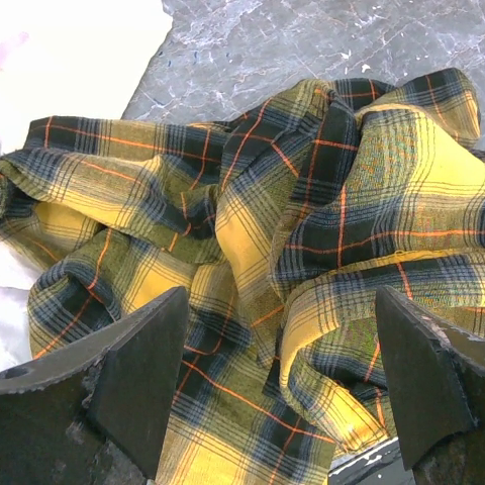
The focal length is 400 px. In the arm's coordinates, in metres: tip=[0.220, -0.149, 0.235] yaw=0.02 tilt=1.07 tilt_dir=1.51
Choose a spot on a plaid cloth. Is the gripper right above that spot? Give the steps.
Plaid cloth: at (348, 187)
Where the gripper would land: (255, 303)
Gap right in the image ≈ 0.040 m
Gap up in the image ≈ 0.055 m
Image right, in the arm's axes = (cos(yaw), sin(yaw)) = (cos(0.02), sin(0.02)) = (1.000, 0.020)
Image up, in the arm's axes = (-sin(yaw), cos(yaw)) = (-0.020, 1.000)
Move = gap right · image right + gap up · image up = 0.040 · (1.000, 0.020) + 0.055 · (-0.020, 1.000) = (0.039, 0.056) m
Goal = tip + move = (0.220, -0.149) + (0.039, 0.056) = (0.259, -0.093) m
Distance to move = √(0.039² + 0.056²) = 0.068 m
Lined up (within 0.02 m)? 0.068 ≥ 0.02, so no
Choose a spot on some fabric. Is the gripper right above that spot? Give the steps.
Fabric: at (24, 70)
Where the gripper would land: (255, 303)
Gap right in the image ≈ -0.204 m
Gap up in the image ≈ 0.210 m
Image right, in the arm's axes = (cos(yaw), sin(yaw)) = (cos(0.02), sin(0.02)) = (1.000, 0.020)
Image up, in the arm's axes = (-sin(yaw), cos(yaw)) = (-0.020, 1.000)
Move = gap right · image right + gap up · image up = -0.204 · (1.000, 0.020) + 0.210 · (-0.020, 1.000) = (-0.208, 0.206) m
Goal = tip + move = (0.220, -0.149) + (-0.208, 0.206) = (0.012, 0.057) m
Distance to move = √((-0.208)² + 0.206²) = 0.293 m
Lined up (within 0.02 m)? 0.293 ≥ 0.02, so no
